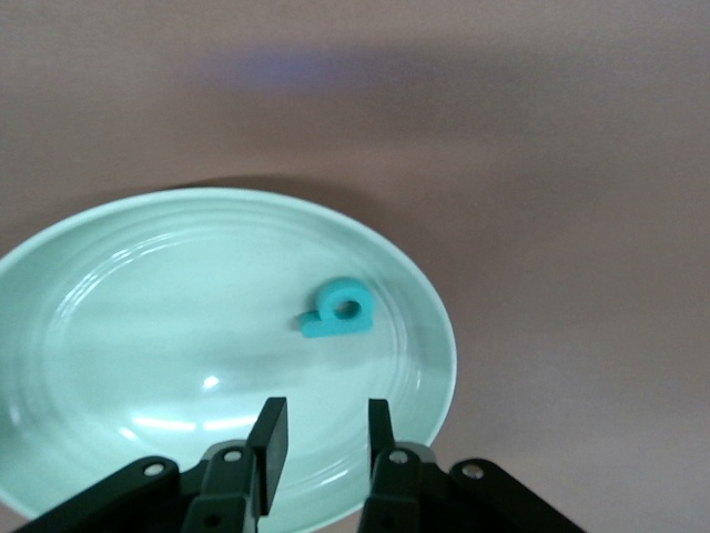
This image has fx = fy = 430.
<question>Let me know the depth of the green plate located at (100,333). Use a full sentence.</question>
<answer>In this image, the depth of the green plate located at (100,333) is roughly 17.4 centimetres.</answer>
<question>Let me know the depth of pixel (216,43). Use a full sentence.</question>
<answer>In this image, the depth of pixel (216,43) is roughly 13.8 centimetres.</answer>
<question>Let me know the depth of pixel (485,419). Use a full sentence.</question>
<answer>In this image, the depth of pixel (485,419) is roughly 25.3 centimetres.</answer>
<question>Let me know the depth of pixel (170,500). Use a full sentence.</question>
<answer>In this image, the depth of pixel (170,500) is roughly 10.6 centimetres.</answer>
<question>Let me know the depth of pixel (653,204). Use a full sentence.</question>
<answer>In this image, the depth of pixel (653,204) is roughly 20.1 centimetres.</answer>
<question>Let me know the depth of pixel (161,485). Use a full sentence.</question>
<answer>In this image, the depth of pixel (161,485) is roughly 10.5 centimetres.</answer>
